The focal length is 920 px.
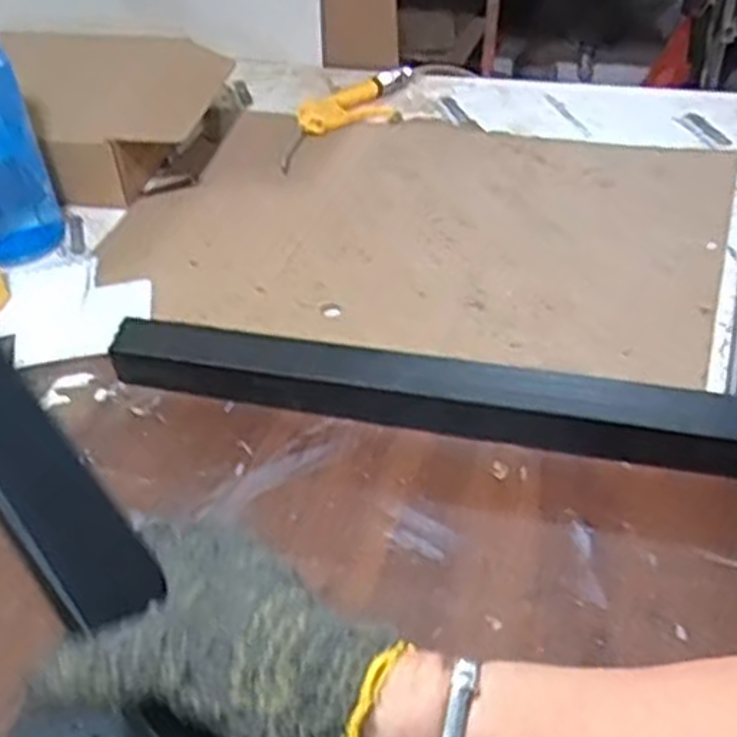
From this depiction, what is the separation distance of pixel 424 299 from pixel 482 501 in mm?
277

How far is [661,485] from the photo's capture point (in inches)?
27.64

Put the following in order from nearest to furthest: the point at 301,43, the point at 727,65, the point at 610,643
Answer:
the point at 610,643, the point at 301,43, the point at 727,65

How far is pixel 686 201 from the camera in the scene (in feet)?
3.384

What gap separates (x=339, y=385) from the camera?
0.750 m

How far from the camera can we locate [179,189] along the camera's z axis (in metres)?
1.110

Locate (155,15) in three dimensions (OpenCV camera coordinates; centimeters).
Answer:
(-32.7, -53.9, 142.2)

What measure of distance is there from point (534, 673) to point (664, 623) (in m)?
0.332

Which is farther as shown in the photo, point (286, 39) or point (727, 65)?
point (727, 65)

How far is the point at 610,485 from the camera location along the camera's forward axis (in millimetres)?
698

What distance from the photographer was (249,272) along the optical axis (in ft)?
3.107

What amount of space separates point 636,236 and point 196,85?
1.995 ft

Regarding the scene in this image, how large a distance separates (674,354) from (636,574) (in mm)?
263

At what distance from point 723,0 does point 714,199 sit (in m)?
0.981

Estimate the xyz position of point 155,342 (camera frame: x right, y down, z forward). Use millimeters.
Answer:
(-189, -23, 807)

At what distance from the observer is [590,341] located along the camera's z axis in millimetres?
846

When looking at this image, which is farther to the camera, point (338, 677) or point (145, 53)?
point (145, 53)

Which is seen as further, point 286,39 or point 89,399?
point 286,39

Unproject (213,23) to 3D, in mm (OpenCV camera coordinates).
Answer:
(-233, -515, 1398)

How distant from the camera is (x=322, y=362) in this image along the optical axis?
0.762 meters

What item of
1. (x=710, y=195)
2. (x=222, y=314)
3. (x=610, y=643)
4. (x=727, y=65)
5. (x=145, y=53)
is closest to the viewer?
(x=610, y=643)

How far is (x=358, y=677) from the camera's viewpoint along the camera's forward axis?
29.4cm

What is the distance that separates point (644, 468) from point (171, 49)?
2.725 feet
